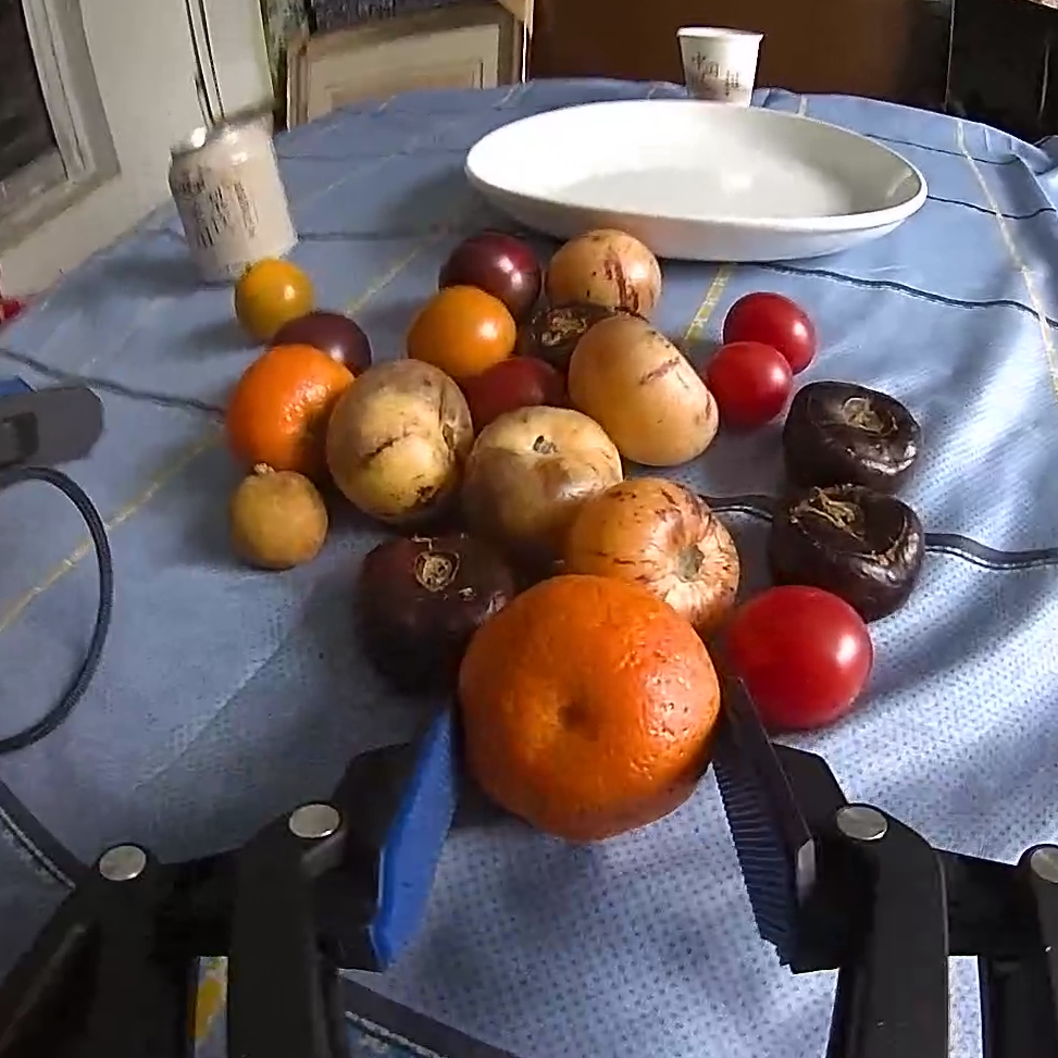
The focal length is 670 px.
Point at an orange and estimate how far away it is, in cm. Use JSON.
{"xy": [589, 689], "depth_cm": 10.1}
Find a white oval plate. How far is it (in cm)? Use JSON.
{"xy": [698, 179], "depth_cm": 36.7}
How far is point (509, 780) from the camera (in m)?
0.103
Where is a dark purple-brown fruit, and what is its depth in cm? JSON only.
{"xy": [426, 592], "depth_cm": 14.6}
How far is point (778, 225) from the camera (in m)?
0.242
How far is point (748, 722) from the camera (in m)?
0.099
